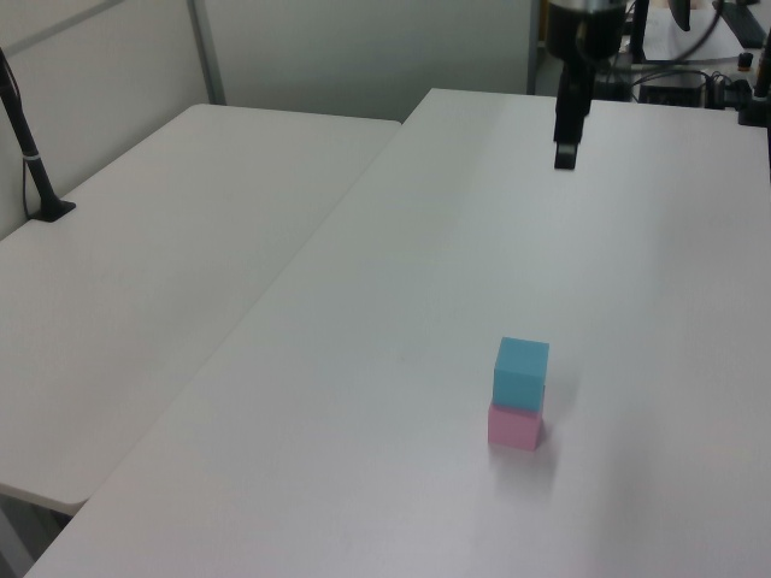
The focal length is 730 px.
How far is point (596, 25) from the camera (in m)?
0.698
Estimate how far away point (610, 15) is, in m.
0.699
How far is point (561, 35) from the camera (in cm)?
71.6
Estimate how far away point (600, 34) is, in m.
0.704
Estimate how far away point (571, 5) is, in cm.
69.9
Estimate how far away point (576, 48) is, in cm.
71.6
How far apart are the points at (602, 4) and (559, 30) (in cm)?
5.0
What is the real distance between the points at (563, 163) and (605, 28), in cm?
14.1
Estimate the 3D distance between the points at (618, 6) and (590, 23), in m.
0.042
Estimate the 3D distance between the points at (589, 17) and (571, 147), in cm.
12.9
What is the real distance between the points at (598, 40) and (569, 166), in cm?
13.2
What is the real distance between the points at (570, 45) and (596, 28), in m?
0.029
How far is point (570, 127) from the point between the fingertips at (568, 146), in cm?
4.4
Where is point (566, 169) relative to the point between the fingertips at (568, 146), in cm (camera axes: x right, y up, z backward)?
-1.0, -3.2, 3.6
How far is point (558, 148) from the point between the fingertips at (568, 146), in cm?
5.5
